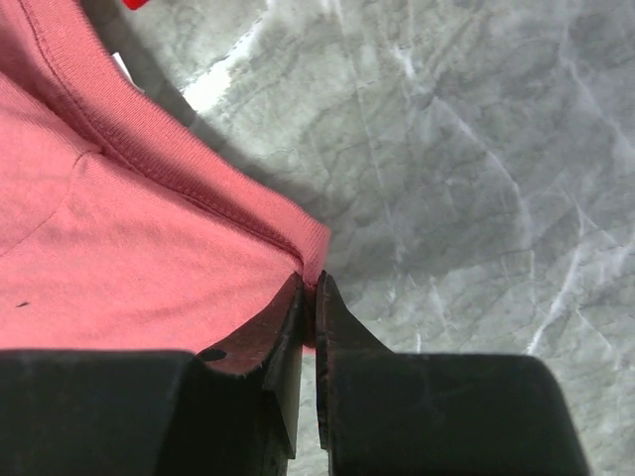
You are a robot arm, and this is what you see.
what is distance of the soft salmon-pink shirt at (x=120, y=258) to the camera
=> roughly 15.3 cm
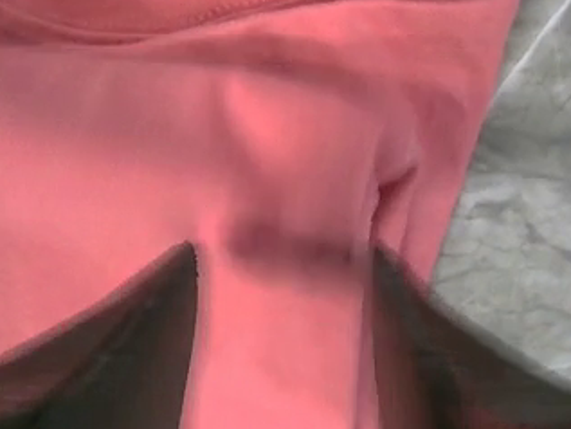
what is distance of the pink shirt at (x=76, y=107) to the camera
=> roughly 20.7 cm
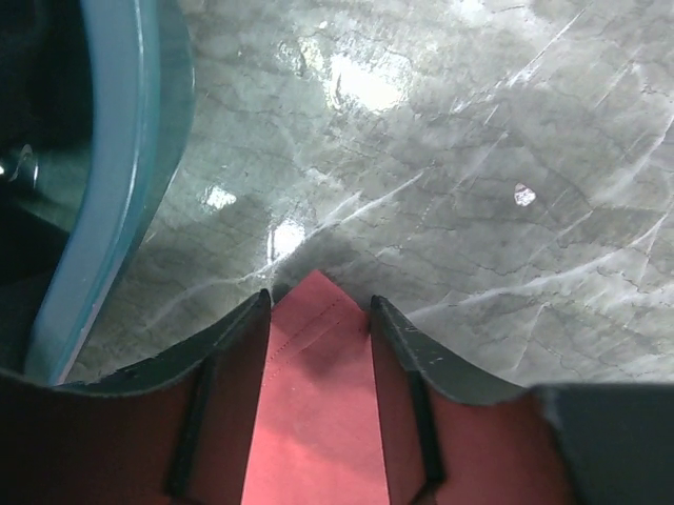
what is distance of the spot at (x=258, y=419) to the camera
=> roughly 17.7 cm
